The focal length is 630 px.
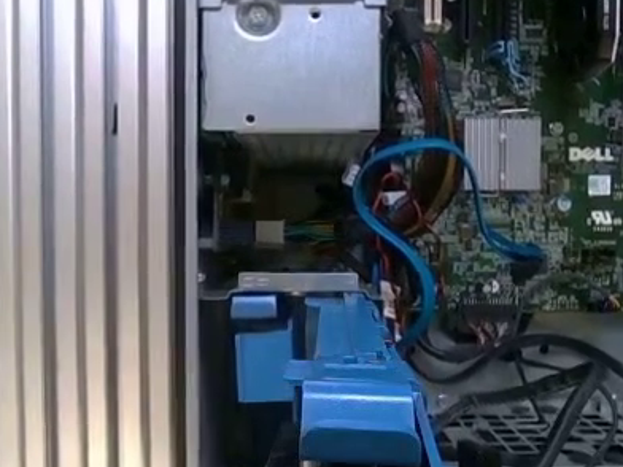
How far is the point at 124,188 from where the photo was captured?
37.5 centimetres

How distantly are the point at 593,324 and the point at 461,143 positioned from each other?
139 millimetres

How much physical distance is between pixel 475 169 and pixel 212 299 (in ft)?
0.63

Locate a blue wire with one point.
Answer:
(425, 281)

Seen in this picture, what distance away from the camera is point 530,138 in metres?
0.36

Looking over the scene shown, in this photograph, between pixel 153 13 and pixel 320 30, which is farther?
pixel 153 13

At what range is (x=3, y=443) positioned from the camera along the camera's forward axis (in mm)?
366

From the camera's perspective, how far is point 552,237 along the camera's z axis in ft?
1.22

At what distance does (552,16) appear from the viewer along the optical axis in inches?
14.40

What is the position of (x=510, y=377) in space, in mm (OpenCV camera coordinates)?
(120, 87, 378)

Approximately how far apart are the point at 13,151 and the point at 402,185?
23.0 centimetres

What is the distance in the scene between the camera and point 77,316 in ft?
1.22

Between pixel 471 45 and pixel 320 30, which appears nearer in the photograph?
pixel 320 30

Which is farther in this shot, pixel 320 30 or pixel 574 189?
pixel 574 189

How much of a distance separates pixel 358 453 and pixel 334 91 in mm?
141

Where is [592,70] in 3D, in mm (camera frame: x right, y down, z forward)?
(140, -81, 319)

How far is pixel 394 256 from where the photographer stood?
0.31 meters

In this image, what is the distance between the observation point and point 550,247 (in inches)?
14.60
